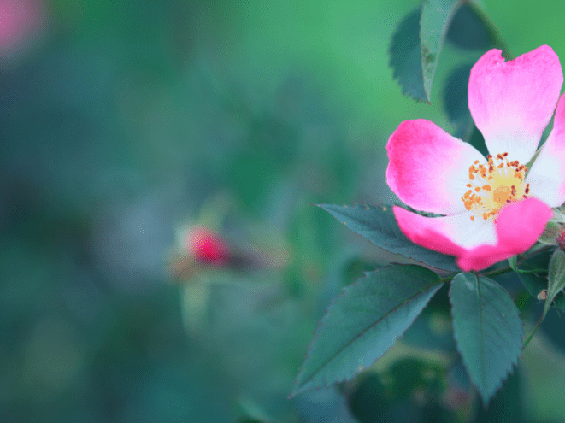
1. What's the depth to the flower center located at [494, 186]? No need to be exact.
5 inches
2. Tell me the distance between the green leaflet located at [364, 324] and the flower center located at [494, 186]. No need to be exact.
2 inches
